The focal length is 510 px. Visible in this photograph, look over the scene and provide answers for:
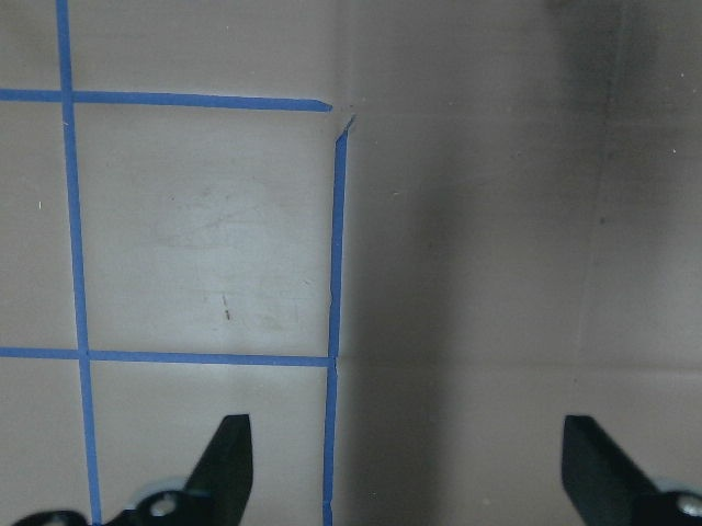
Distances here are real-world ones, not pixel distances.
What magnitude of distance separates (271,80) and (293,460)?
361 millimetres

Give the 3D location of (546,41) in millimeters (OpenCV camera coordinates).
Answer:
(160, -190, 438)

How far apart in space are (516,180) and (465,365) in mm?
181

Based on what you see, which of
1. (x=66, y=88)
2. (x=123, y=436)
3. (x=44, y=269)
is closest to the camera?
(x=66, y=88)

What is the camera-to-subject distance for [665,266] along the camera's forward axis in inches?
18.99

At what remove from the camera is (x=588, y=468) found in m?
0.117

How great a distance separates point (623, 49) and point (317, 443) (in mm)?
457

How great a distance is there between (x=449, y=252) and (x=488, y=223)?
45 millimetres

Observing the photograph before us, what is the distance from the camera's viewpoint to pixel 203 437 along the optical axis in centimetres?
50.2

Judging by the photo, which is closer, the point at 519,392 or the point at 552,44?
the point at 552,44

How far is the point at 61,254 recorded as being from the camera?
0.461m

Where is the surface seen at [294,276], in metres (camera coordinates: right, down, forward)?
(-0.061, 0.013, 0.472)

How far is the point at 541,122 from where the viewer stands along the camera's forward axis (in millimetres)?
452

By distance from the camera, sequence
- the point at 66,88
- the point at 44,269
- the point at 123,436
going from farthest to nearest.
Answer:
1. the point at 123,436
2. the point at 44,269
3. the point at 66,88

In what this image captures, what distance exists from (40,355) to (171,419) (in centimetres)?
13.5

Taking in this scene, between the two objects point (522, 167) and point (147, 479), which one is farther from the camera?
point (147, 479)

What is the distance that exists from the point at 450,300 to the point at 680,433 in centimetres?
28.0

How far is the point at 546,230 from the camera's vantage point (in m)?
0.471

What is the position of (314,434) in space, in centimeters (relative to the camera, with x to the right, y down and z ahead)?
(-4.5, 16.9, 50.4)

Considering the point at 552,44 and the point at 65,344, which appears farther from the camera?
the point at 65,344

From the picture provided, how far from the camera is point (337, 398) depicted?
49.7 centimetres

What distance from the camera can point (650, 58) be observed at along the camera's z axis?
44.4 centimetres

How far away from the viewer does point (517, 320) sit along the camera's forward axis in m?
0.488
